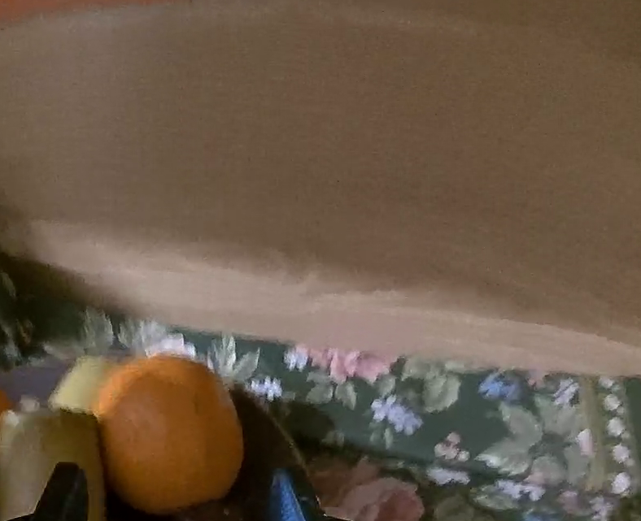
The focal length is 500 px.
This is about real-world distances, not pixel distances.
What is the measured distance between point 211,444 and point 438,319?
17.4cm

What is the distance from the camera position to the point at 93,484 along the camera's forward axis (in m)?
0.14

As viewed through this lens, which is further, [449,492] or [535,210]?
[535,210]

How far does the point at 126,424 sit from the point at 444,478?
6.25 inches

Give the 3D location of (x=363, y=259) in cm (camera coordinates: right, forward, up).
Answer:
(2.4, 28.6, 0.1)

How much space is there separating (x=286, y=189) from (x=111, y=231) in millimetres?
112

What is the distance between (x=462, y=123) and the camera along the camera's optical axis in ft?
0.80

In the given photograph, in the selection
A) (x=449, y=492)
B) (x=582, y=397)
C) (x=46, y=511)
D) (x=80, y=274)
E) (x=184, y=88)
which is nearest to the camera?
(x=46, y=511)

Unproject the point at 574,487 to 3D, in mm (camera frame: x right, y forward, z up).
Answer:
(147, 230, -110)

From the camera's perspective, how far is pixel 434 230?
0.27m

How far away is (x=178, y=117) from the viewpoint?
0.25 metres

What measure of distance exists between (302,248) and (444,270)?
8.3cm

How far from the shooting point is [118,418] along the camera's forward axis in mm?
161

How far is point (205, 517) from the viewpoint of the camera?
0.16m

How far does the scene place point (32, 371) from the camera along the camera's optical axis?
0.23 metres

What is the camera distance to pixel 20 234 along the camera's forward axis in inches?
11.55

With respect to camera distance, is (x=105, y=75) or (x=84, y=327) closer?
(x=105, y=75)
